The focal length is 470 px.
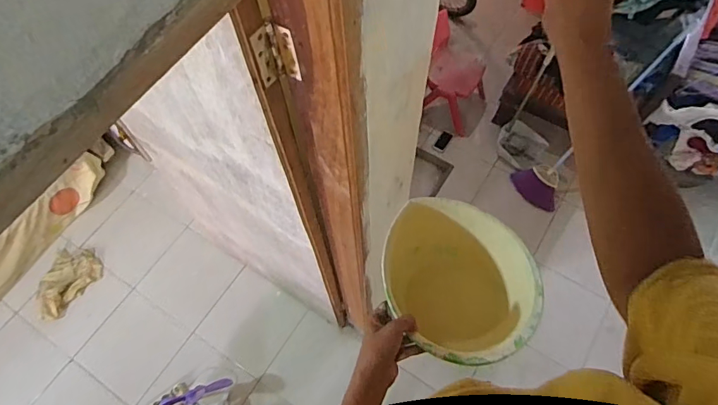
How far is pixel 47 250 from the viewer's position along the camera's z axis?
6.732ft

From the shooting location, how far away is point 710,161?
2.19 meters

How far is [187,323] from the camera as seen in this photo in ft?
6.84

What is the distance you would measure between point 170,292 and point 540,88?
192.7 cm

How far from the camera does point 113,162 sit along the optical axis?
7.413ft

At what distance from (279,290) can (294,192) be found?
1.29 meters

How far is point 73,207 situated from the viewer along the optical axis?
82.95 inches

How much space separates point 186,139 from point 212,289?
3.929 feet

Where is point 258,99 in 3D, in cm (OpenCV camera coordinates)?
(-15.0, -15.4, 69.7)

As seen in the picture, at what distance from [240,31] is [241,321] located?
1734 millimetres

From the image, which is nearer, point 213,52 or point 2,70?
point 2,70

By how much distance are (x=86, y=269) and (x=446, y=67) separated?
1985mm

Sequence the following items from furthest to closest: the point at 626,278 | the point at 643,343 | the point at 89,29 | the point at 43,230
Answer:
the point at 43,230
the point at 626,278
the point at 643,343
the point at 89,29

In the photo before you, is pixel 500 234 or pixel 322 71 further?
pixel 500 234

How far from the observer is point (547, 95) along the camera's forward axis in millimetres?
2116

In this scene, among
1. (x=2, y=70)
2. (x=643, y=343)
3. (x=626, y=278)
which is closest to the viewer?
(x=2, y=70)

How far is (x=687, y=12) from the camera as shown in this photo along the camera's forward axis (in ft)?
6.25

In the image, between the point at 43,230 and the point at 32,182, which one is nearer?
the point at 32,182

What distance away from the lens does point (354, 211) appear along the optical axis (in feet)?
3.24

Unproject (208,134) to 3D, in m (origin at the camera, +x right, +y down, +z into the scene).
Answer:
(-0.308, -0.139, 0.956)

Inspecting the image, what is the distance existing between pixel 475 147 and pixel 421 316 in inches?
75.02

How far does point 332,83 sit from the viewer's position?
0.63m

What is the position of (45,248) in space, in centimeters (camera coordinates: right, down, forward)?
(-137.0, 20.0, 203.5)
